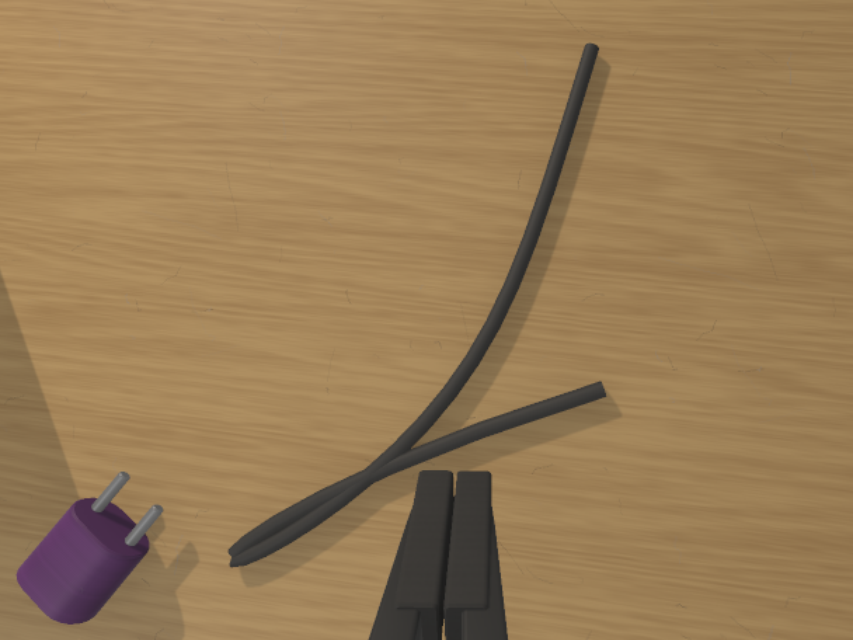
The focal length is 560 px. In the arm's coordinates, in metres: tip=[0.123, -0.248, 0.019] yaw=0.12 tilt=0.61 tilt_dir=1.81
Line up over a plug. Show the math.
Plug: pixel (86, 556)
Spot straight below the gripper: (488, 458)
Offset right in the image ≈ -0.142 m
Offset up in the image ≈ -0.033 m
Image right, in the arm's axes = (cos(yaw), sin(yaw)) = (cos(0.12), sin(0.12)) = (0.993, 0.120)
Image up, in the arm's axes = (-sin(yaw), cos(yaw)) = (-0.120, 0.993)
Move = offset right × image right + offset up × image up = -0.142 × (0.993, 0.120) + (-0.033) × (-0.120, 0.993) = (-0.137, -0.050) m
Goal = tip + move = (0.123, -0.248) + (-0.137, -0.050) = (-0.014, -0.298) m
Length of the move = √((-0.137)² + (-0.050)²) = 0.146 m
Already lined up (within 0.02 m)? 0.146 ≥ 0.02, so no
